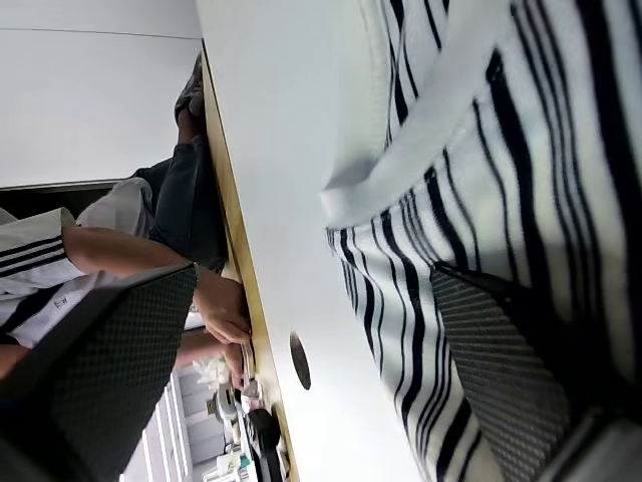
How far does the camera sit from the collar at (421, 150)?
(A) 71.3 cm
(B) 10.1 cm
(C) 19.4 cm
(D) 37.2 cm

B

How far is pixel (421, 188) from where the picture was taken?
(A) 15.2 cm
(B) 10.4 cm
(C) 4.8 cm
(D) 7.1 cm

B

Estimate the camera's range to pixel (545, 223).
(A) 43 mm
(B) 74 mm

B

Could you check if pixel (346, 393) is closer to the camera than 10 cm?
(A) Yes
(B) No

B

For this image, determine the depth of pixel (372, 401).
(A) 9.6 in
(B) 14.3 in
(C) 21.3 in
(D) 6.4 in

D

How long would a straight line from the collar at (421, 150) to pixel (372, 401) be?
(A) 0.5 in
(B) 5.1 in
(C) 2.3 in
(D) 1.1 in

B

